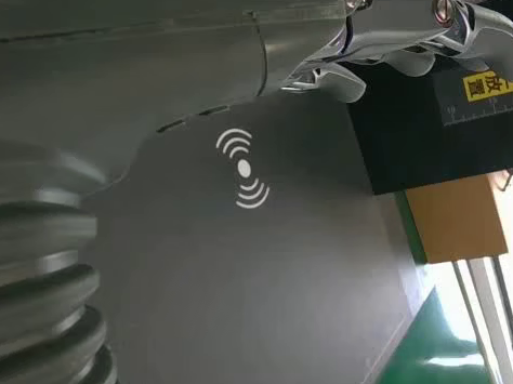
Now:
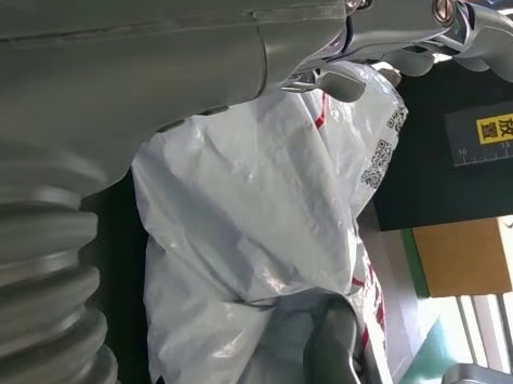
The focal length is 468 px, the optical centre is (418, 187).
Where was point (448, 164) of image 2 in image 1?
[438, 124]
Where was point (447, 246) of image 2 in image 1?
[441, 211]
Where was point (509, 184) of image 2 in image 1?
[498, 140]
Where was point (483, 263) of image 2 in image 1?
[477, 226]
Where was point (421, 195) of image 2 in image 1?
[412, 156]
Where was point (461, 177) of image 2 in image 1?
[451, 136]
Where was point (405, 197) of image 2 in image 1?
[396, 159]
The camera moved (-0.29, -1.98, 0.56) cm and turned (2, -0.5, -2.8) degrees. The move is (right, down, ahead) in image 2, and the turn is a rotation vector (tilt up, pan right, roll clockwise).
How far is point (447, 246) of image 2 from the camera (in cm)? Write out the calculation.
In image 1: (441, 211)
Lens distortion: small
With the camera's turn undone = (441, 211) rotated by (-2, 0.5, 2.8) degrees = (444, 229)
Disparity in y = 229 - 246 = -17 px
Pixels from centre = 229 - 187 = 42 px
Depth = (focal length · move down - pixels from centre · move ahead) / disparity = (468 · (-1.98) - 42 · 0.56) / (-17) = (-926.64 - 23.52) / (-17) = -950.16 / (-17) = 55.9 cm
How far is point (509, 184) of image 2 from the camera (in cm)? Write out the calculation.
In image 1: (498, 140)
Lens distortion: small
With the camera's turn undone = (498, 140) rotated by (-2, 0.5, 2.8) degrees = (504, 160)
Disparity in y = 160 - 184 = -24 px
Pixels from centre = 160 - 187 = -27 px
Depth = (focal length · move down - pixels from centre · move ahead) / disparity = (468 · (-1.98) - (-27) · 0.56) / (-24) = (-926.64 - (-15.12)) / (-24) = -911.52 / (-24) = 38.0 cm
